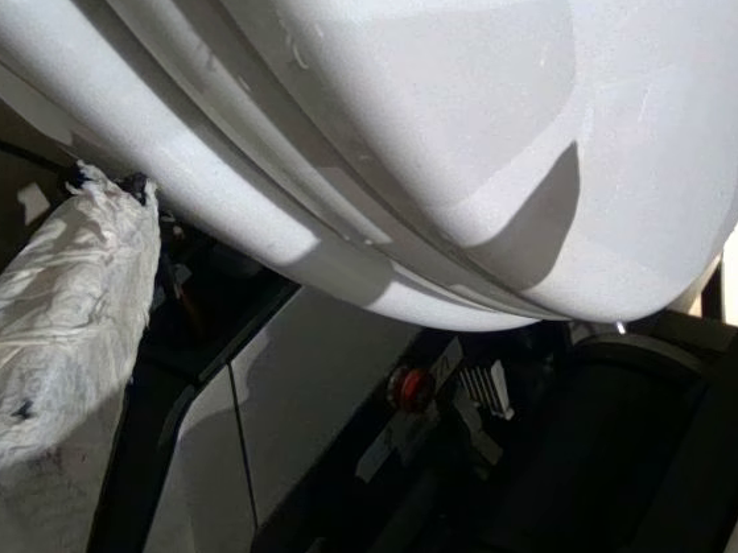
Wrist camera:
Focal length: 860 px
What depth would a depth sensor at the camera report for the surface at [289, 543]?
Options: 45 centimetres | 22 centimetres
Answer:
45 centimetres
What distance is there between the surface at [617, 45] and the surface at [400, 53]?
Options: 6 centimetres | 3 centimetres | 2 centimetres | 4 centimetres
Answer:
6 centimetres
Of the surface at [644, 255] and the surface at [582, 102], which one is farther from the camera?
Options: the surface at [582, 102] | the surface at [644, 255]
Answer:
the surface at [644, 255]
